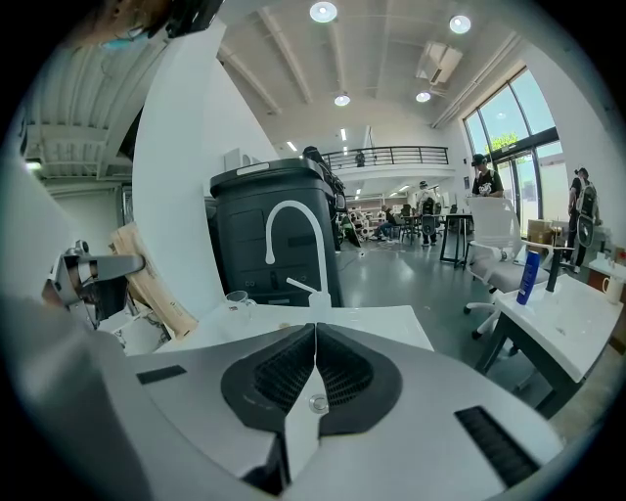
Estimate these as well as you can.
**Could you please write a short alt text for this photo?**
Fisheye view from a gripper in a bright, open workspace, with a faucet and a large dark bin ahead and people in the background.

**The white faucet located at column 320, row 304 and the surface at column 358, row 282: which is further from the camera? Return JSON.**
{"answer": "surface at column 358, row 282"}

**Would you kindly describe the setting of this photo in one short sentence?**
It is a spacious, high-ceilinged indoor workspace with white walls, large windows and a railed upper level.

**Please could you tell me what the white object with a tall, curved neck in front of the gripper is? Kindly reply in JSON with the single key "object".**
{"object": "faucet"}

